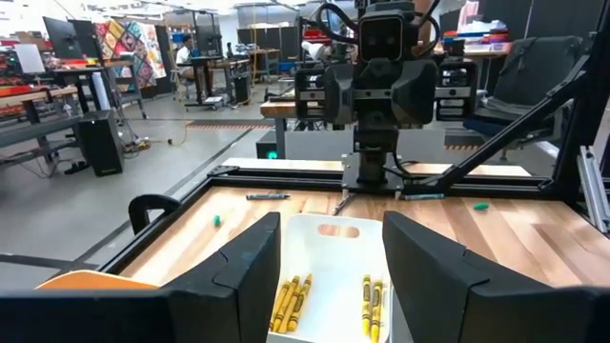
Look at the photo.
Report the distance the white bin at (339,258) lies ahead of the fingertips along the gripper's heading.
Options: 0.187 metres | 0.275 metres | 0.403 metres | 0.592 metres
0.275 metres
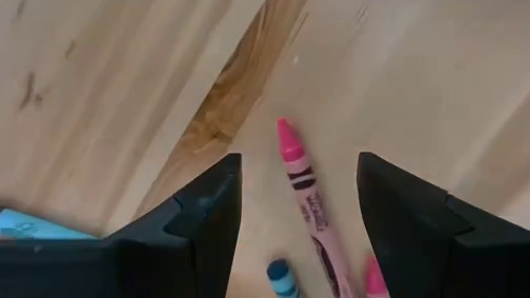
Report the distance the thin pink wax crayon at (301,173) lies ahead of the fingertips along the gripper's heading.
0.008 metres
